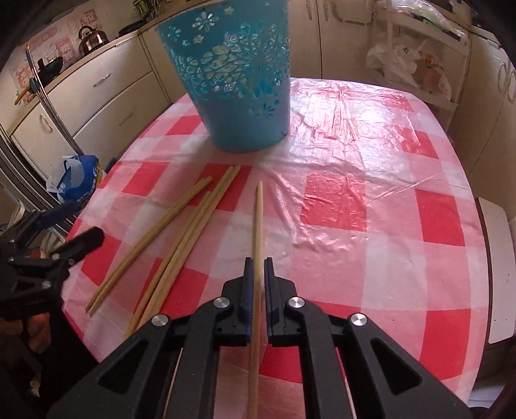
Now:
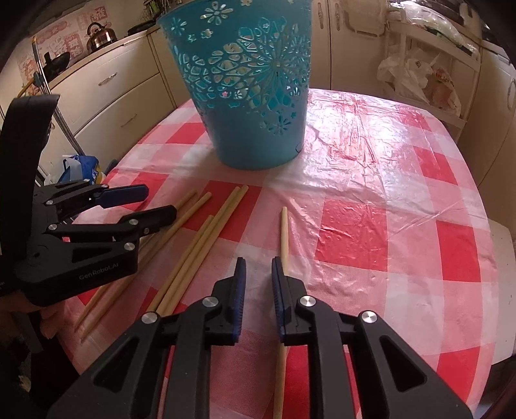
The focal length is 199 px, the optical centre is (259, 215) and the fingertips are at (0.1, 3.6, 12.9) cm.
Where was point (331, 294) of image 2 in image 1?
[314, 251]
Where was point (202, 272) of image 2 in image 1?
[202, 238]
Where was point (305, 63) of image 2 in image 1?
[284, 57]
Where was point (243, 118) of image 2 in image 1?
[232, 107]
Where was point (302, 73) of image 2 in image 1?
[282, 65]
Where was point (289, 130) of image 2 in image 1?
[274, 115]
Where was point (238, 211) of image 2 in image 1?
[232, 187]
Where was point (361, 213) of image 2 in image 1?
[341, 183]
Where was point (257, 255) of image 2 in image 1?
[250, 222]
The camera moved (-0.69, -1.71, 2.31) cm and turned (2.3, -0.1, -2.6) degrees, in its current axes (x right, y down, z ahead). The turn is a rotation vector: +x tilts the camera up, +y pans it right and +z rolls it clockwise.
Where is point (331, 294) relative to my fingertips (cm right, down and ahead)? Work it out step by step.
In image 1: (314, 251)
Lens distortion: too large to triangulate
Estimated depth ≈ 11.4 cm
Right of the camera ≈ 4.6 cm
Down from the camera ≈ 5.0 cm
From the fingertips = (right, down, depth) − fingertips = (4.6, 5.0, 11.4) − (0.1, 3.6, 12.9) = (4.5, 1.4, -1.5) cm
Between the fingers? maybe
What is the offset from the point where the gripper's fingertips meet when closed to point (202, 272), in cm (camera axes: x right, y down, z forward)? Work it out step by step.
In image 1: (202, 238)
Lens distortion: too large to triangulate
Estimated depth ≈ 13.6 cm
Right of the camera ≈ -4.2 cm
Down from the camera ≈ 4.1 cm
From the fingertips = (right, down, depth) − fingertips = (-4.2, 4.1, 13.6) − (0.1, 3.6, 12.9) = (-4.3, 0.5, 0.7) cm
Between the fingers? maybe
